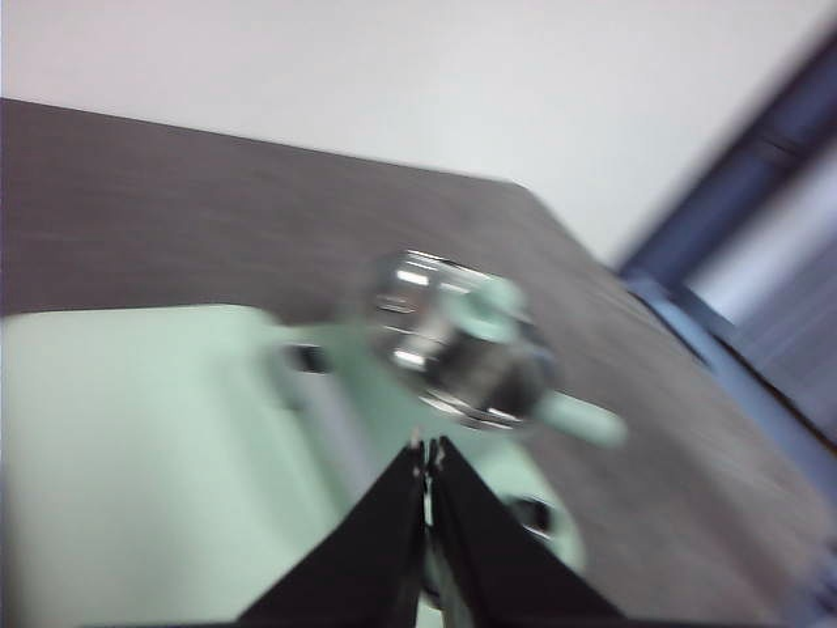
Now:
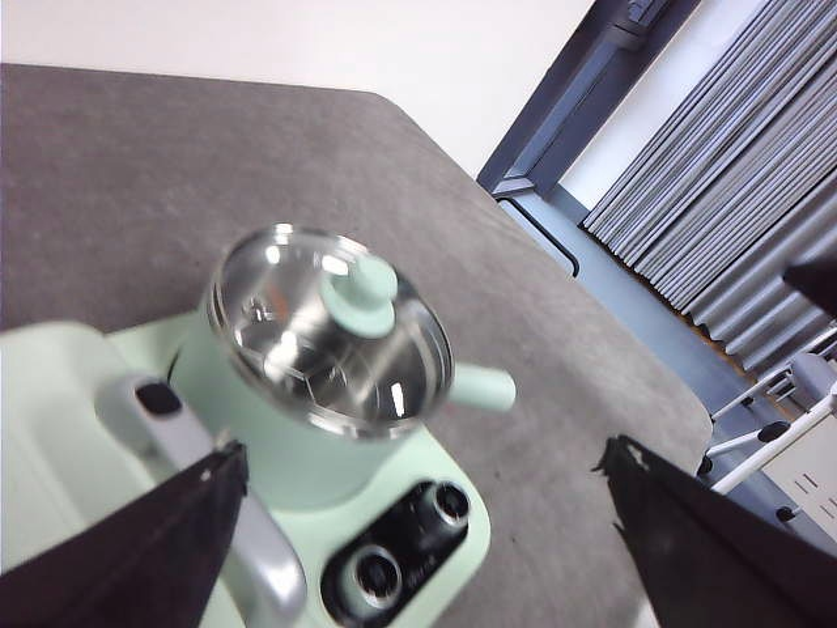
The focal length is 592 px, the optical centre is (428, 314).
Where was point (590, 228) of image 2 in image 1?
[729, 341]
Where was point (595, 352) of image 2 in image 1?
[720, 439]
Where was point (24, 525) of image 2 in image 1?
[198, 441]
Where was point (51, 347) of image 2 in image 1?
[235, 321]
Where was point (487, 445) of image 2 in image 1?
[594, 501]
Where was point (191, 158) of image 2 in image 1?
[350, 215]
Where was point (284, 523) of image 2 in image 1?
hidden
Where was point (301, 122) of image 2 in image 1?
[444, 197]
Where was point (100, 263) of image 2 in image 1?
[270, 284]
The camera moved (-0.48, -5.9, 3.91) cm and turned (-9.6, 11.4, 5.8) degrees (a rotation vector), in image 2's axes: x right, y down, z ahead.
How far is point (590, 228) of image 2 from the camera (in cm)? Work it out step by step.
Same point in image 1: (729, 341)
Lens distortion: small
Without the rotation = (729, 341) rotated by (9.6, -11.4, -5.8) degrees = (591, 220)
Parallax in y = 220 - 228 = -8 px, too small to triangulate
Estimated depth: about 358.4 cm
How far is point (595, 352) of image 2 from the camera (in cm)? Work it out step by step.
Same point in image 1: (720, 439)
Lens distortion: small
Without the rotation = (720, 439) rotated by (9.6, -11.4, -5.8) degrees = (587, 311)
Parallax in y = 311 - 352 = -41 px
Pixels from centre = 311 - 314 = -3 px
Depth = (focal length * move down - pixels from centre * move ahead) / parallax = (592 * (-5.9) - (-3) * 3.91) / (-41) = (-3492.8 - (-11.73)) / (-41) = -3481.07 / (-41) = 84.9 cm
